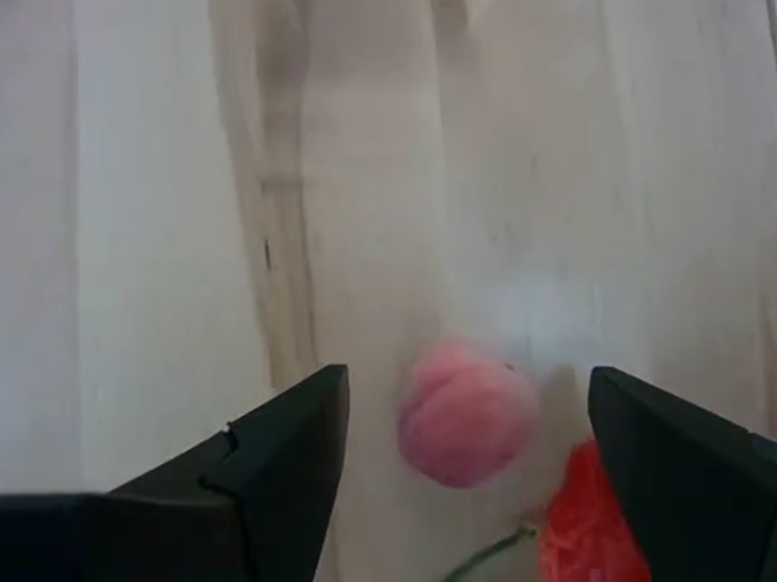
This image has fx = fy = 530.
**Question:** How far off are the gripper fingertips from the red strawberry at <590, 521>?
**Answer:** The separation between the fingertips and the red strawberry at <590, 521> measures 3.4 centimetres.

